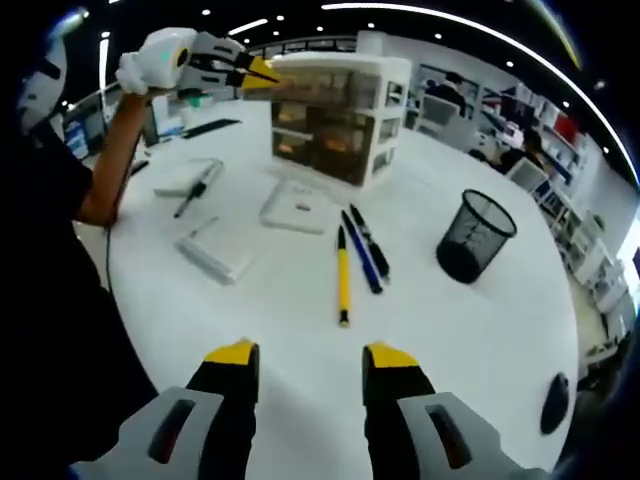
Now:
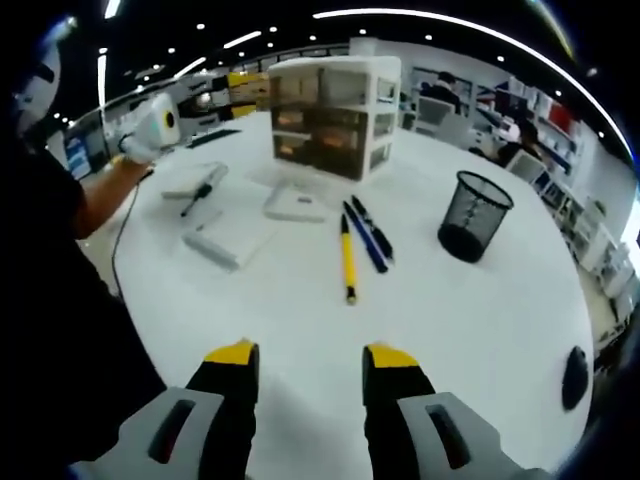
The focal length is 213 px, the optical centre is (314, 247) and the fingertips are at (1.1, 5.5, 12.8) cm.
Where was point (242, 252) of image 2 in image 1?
[236, 264]
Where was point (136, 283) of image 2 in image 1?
[128, 290]
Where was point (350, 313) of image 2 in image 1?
[343, 335]
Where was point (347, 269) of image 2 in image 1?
[342, 290]
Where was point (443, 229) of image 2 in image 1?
[442, 246]
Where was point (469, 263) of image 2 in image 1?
[466, 285]
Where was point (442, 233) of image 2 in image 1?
[441, 250]
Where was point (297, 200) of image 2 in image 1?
[295, 207]
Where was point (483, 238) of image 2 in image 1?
[482, 258]
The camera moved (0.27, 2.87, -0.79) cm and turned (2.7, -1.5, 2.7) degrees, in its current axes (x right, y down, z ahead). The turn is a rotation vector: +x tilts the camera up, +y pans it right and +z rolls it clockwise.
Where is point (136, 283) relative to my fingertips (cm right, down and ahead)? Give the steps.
Same point in image 1: (128, 290)
Lens distortion: too large to triangulate
Depth by eye ≈ 20.2 cm
Right of the camera ≈ -23.2 cm
Down from the camera ≈ 4.7 cm
From the fingertips = (right, down, depth) - fingertips = (-23.2, 4.7, 20.2) - (1.1, 5.5, 12.8) = (-24.3, -0.8, 7.4) cm
Between the fingers? no
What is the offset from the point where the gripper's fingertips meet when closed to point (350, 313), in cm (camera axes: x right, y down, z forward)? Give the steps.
Same point in image 1: (343, 335)
Lens distortion: too large to triangulate
Depth by eye ≈ 18.8 cm
Right of the camera ≈ 3.4 cm
Down from the camera ≈ 6.1 cm
From the fingertips = (right, down, depth) - fingertips = (3.4, 6.1, 18.8) - (1.1, 5.5, 12.8) = (2.3, 0.6, 6.0) cm
Between the fingers? no
